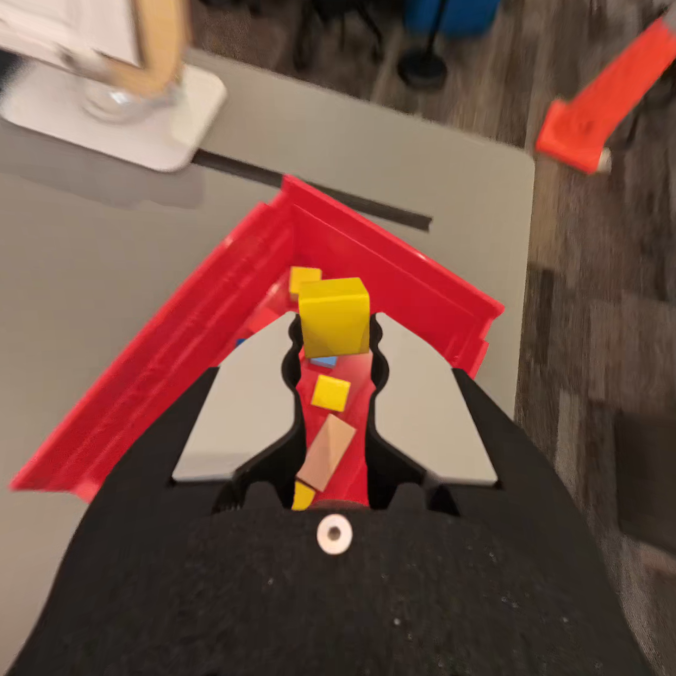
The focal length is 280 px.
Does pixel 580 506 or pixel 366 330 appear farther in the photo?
pixel 580 506

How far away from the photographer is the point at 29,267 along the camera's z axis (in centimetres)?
29.8

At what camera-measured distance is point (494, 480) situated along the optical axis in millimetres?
62

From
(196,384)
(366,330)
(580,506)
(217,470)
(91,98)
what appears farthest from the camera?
(580,506)

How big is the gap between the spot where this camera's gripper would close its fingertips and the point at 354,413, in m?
0.176

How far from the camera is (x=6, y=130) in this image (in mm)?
334

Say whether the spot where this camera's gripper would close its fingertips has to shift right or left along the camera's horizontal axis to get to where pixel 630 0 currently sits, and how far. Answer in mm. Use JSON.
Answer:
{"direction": "right", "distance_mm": 1753}

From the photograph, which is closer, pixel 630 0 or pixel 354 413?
pixel 354 413

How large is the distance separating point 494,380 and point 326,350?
26.4 centimetres

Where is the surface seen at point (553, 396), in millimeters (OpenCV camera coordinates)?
(797, 215, 1048)

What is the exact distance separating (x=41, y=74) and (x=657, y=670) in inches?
77.80

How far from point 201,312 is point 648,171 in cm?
212.2

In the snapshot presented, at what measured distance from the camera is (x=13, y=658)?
22.3 cm

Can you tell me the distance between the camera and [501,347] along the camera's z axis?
33.1 cm

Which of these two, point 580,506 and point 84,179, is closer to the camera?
point 84,179

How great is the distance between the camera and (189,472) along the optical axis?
62mm

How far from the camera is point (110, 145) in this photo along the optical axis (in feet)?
1.113

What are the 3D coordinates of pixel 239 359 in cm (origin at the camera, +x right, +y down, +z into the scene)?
(-3.3, 0.7, 9.6)

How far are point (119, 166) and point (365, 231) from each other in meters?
0.322

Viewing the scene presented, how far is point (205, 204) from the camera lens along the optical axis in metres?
0.338

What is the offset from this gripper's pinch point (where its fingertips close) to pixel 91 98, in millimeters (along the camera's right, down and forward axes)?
(-299, -282, 201)

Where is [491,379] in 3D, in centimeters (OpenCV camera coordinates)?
(17.4, 4.6, 32.0)

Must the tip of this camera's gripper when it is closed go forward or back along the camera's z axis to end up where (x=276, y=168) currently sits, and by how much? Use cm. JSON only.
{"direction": "forward", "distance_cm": 21.8}

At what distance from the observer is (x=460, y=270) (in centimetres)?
35.2

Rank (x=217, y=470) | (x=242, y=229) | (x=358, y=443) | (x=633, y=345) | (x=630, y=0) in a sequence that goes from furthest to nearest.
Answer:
(x=630, y=0), (x=633, y=345), (x=358, y=443), (x=242, y=229), (x=217, y=470)

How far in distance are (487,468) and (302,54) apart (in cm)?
182.2

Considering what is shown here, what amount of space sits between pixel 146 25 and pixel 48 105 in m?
0.262
